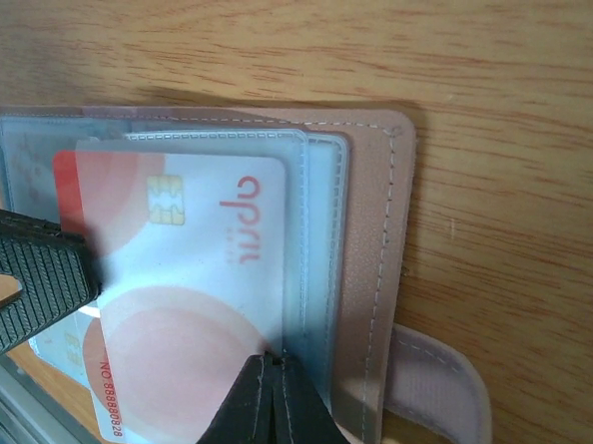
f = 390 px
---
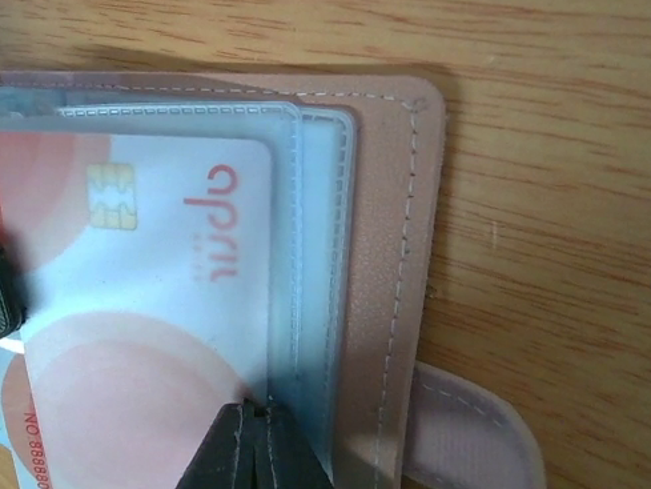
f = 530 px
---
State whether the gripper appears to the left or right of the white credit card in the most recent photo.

Right.

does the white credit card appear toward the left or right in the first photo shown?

Left.

